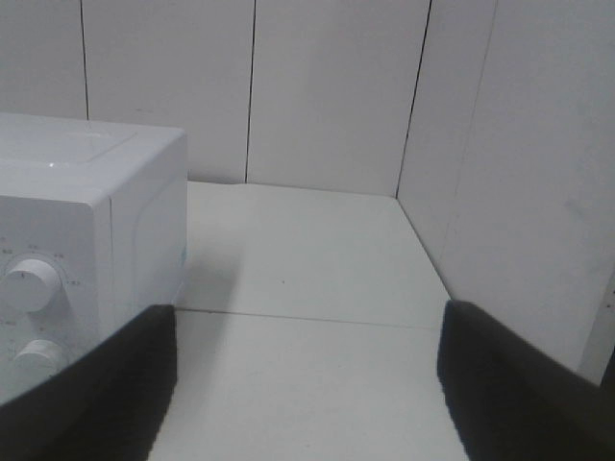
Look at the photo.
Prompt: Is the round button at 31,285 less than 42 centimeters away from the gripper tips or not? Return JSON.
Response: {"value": true}

